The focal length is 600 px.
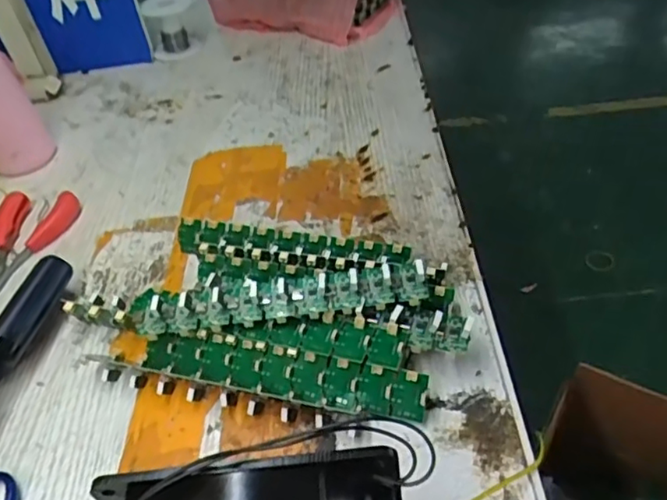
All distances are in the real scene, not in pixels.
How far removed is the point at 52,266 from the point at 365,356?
255 millimetres

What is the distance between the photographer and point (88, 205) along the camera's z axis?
1.857 feet

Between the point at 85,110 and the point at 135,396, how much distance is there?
0.413 metres

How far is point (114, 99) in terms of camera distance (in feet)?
2.306

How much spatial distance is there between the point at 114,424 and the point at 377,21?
1.819ft

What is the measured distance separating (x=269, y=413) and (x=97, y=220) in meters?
0.270

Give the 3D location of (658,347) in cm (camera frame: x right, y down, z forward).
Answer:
(67.9, 20.5, 124.9)

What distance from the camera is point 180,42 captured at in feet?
2.476

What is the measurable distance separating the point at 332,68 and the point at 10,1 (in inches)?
14.25

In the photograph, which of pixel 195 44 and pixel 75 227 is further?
pixel 195 44

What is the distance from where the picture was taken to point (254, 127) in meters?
0.626

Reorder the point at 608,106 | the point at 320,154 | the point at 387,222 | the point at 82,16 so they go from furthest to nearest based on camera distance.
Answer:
the point at 608,106
the point at 82,16
the point at 320,154
the point at 387,222

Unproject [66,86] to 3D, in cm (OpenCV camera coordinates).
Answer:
(-32.5, -20.0, 74.2)

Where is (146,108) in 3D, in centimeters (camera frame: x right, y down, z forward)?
(-21.0, -15.9, 68.1)

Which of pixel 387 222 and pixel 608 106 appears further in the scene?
pixel 608 106

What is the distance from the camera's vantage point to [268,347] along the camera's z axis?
392mm

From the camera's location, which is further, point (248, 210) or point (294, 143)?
point (294, 143)

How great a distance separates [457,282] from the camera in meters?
0.445

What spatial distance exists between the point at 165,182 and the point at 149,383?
22.9 centimetres

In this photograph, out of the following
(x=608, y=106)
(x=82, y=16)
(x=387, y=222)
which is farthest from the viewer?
(x=608, y=106)

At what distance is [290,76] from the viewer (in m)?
0.679

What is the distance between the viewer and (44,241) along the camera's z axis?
1.746ft

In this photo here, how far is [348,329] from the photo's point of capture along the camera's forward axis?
38.9 cm
